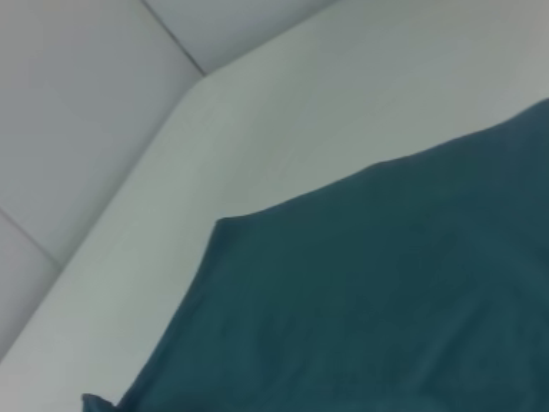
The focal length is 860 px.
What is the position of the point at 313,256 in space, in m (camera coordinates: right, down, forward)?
(0.029, 0.038, 0.641)

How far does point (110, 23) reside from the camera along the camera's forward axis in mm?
1155

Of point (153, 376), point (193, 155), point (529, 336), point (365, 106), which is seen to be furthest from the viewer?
point (193, 155)

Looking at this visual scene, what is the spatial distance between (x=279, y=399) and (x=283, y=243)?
0.177m

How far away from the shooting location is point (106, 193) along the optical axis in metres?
1.107

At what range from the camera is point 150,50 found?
1196 mm

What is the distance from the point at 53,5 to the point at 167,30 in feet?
0.569

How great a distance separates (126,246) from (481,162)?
46.7 centimetres

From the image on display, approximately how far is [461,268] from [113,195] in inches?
26.77

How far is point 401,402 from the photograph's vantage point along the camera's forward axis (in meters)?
0.463

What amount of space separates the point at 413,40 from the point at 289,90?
173 mm

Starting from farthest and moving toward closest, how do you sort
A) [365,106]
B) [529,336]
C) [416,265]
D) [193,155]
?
[193,155]
[365,106]
[416,265]
[529,336]

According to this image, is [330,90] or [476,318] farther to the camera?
[330,90]

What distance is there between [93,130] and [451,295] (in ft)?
2.329

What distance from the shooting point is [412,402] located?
0.457 m

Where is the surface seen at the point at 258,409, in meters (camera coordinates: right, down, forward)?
(-0.010, 0.129, 0.544)

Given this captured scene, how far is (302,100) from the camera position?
89.8 cm

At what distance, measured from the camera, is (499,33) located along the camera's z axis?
0.713 metres

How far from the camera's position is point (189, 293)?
73.3 centimetres

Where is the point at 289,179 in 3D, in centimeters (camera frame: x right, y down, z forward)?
(1.3, -2.4, 77.6)

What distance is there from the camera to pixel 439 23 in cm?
80.9

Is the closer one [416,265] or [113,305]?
[416,265]

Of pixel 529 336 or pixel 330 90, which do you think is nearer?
pixel 529 336
